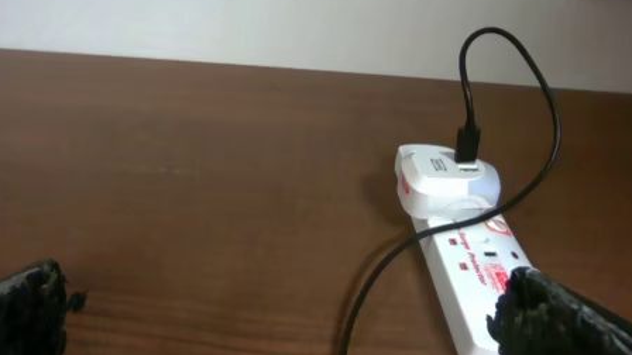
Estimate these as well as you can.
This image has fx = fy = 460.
1. Depth of the white adapter at (x=447, y=189) from the viewer?
A: 13 cm B: 33 cm C: 51 cm D: 21 cm
B
2. Operator check: the white adapter at (x=447, y=189) left or right of TCP?
A: left B: right
B
